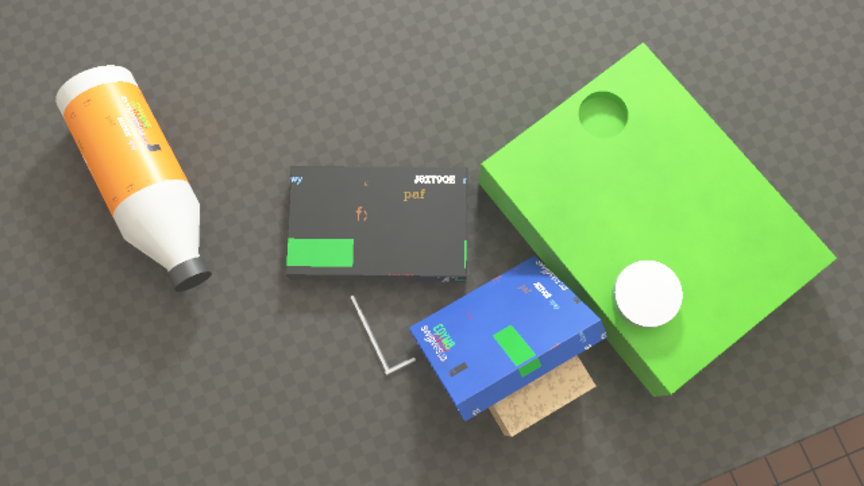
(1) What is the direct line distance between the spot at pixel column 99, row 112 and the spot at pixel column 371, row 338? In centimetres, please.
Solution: 26.8 cm
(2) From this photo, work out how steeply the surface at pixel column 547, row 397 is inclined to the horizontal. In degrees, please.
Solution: 0 degrees
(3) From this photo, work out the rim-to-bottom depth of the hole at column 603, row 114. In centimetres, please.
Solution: 1.2 cm
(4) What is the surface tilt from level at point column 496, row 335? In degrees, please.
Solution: 48 degrees
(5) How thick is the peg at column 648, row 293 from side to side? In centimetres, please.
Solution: 4.8 cm
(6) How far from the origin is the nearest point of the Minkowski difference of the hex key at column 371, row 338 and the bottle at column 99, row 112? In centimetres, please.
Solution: 10.7 cm
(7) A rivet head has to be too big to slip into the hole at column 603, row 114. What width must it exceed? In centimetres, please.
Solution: 3.8 cm
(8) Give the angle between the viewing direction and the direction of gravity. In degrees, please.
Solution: 12 degrees
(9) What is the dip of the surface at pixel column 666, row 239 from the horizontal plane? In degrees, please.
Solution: 0 degrees
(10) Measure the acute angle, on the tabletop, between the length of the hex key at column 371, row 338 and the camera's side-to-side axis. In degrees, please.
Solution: 64 degrees
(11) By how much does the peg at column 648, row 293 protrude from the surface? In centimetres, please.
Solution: 1.3 cm
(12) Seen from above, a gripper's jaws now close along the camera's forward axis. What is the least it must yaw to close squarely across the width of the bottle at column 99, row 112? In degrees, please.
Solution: 60 degrees
